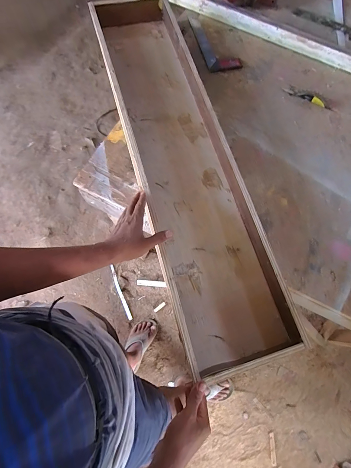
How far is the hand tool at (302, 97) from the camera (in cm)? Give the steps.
Edges: (284, 90), (326, 106)
Physical size parallel to the image plane ≈ 15.9 cm
Apparent size = √((326 - 284)² + (106 - 90)²) = 45 px
Focal length ≈ 250 px
Distance = focal length · physical size / apparent size = 250 · 15.9 / 45 = 88.3 cm
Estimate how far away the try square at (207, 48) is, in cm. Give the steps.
Edges: (187, 15), (242, 68)
Physical size parallel to the image plane ≈ 28.5 cm
Apparent size = √((242 - 187)² + (68 - 15)²) = 76 px
Distance = focal length · physical size / apparent size = 250 · 28.5 / 76 = 93.8 cm
